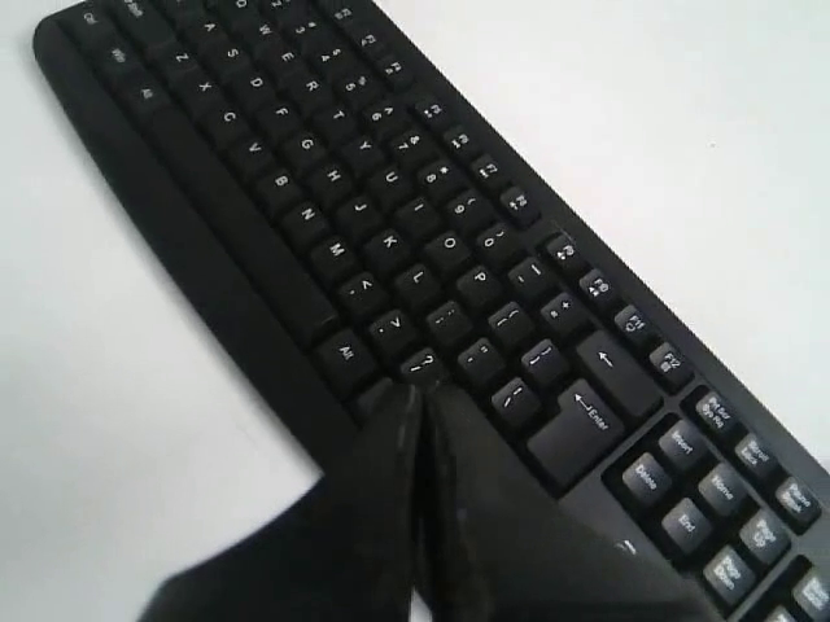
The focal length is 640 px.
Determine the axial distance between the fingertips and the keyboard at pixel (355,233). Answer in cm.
13.9 centimetres

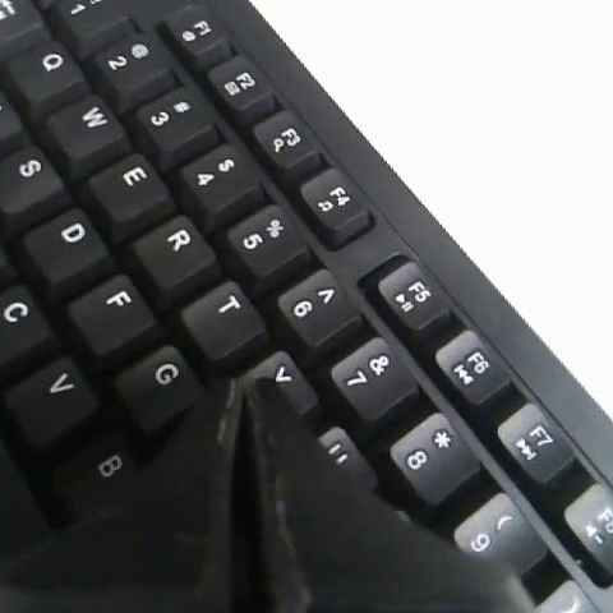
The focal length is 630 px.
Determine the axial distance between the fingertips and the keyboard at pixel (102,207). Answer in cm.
3.7 centimetres

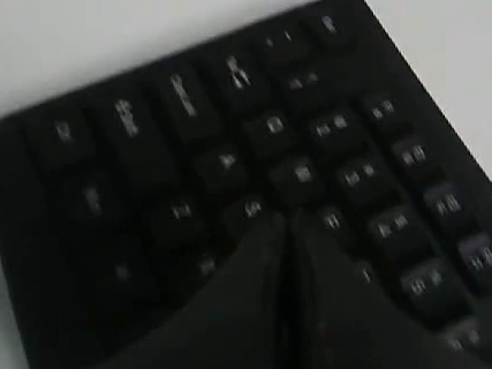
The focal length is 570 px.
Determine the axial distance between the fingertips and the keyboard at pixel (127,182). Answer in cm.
5.3 centimetres

